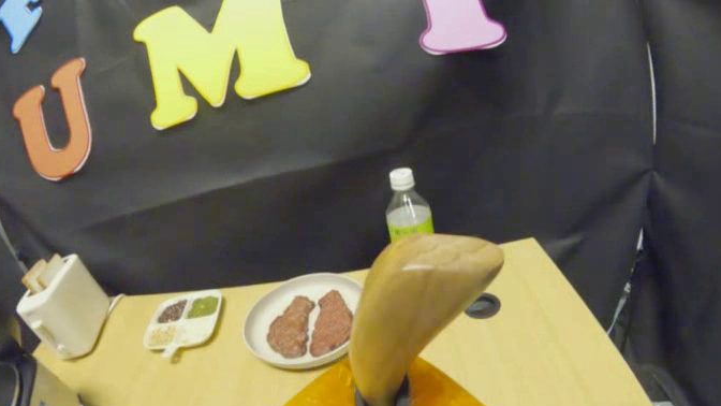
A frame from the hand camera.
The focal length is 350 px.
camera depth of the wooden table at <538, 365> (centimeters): 32.0
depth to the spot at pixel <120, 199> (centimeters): 65.7
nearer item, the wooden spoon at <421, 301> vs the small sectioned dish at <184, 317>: wooden spoon
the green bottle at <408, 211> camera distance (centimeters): 43.9
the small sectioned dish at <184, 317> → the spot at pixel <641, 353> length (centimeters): 118.2
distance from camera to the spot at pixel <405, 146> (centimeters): 63.2
